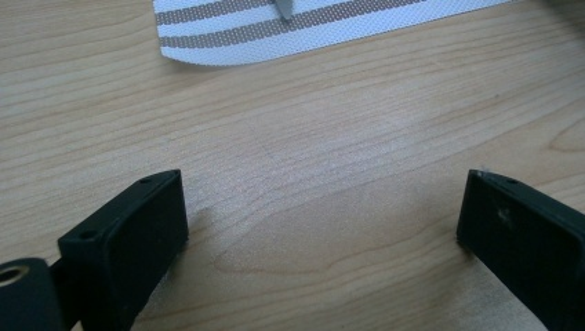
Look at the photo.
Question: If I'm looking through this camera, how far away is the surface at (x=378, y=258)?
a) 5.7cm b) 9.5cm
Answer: b

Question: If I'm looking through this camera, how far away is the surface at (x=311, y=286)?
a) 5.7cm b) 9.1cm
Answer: b

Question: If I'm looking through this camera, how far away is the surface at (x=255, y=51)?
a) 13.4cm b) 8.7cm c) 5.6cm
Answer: a

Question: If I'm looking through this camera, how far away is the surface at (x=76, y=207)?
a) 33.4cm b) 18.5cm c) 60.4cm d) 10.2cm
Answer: d

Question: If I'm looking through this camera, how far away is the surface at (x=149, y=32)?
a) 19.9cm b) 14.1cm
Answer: b

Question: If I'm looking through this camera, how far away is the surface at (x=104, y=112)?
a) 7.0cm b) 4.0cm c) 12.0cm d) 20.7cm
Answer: c

